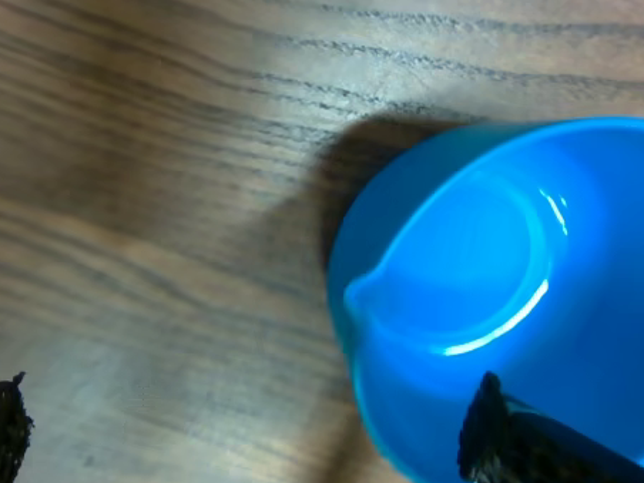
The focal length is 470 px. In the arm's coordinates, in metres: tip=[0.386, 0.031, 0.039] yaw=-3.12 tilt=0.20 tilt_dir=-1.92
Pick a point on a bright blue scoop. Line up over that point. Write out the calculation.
Bright blue scoop: at (519, 264)
Going straight down, the gripper lands at: (240, 319)
Offset right in the picture ~ 0.082 m
Offset up in the picture ~ 0.016 m
Picture right, in the arm's axes = (cos(yaw), sin(yaw)) = (cos(-3.12), sin(-3.12)) = (-1.000, -0.022)
Picture up, in the arm's axes = (-sin(yaw), cos(yaw)) = (0.022, -1.000)
Move = offset right * picture right + offset up * picture up = 0.082 * (-1.000, -0.022) + 0.016 * (0.022, -1.000) = (-0.082, -0.018) m
Target = tip + move = (0.386, 0.031) + (-0.082, -0.018) = (0.304, 0.013) m
Length of the move = sqrt((-0.082)**2 + (-0.018)**2) = 0.084 m
Already lined up (within 0.02 m)? 0.084 >= 0.02, so no
